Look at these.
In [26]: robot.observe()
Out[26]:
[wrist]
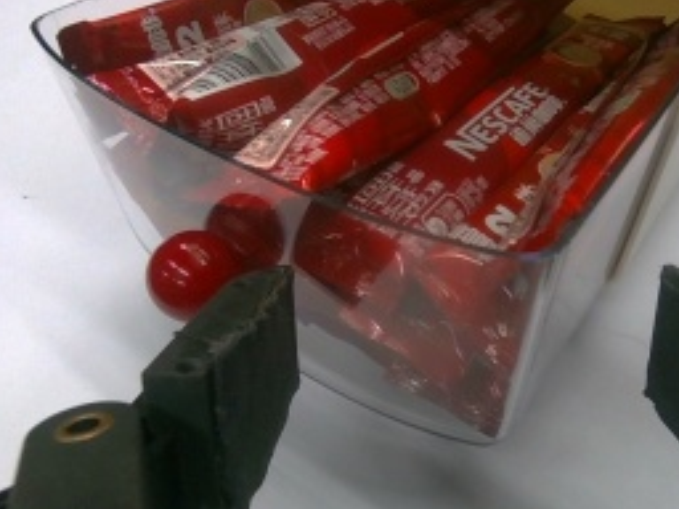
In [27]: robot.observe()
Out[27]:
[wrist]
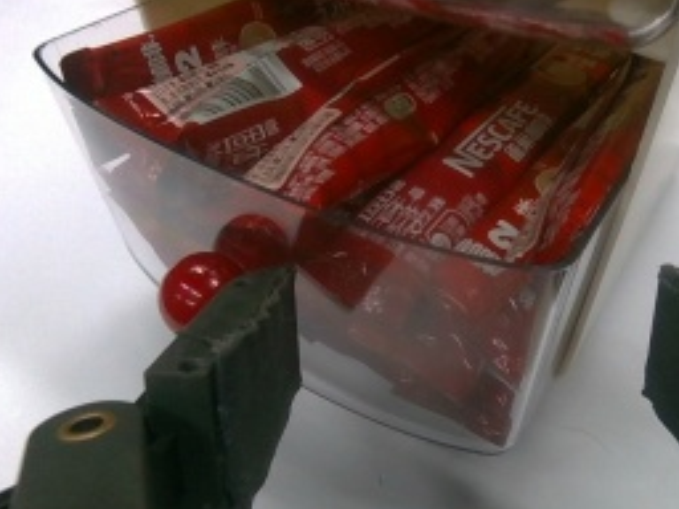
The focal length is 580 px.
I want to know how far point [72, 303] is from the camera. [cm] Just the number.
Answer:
19.3
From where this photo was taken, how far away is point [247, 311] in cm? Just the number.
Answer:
8.2
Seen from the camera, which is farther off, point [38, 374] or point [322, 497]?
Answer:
point [38, 374]
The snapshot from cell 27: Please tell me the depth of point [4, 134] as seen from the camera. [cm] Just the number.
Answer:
26.5
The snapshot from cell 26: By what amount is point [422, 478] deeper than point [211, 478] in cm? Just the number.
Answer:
6.8
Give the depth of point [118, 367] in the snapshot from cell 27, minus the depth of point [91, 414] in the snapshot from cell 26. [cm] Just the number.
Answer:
10.4
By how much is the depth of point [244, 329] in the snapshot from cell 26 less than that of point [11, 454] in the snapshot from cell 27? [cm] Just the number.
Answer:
8.0
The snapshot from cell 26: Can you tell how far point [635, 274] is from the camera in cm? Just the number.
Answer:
17.2
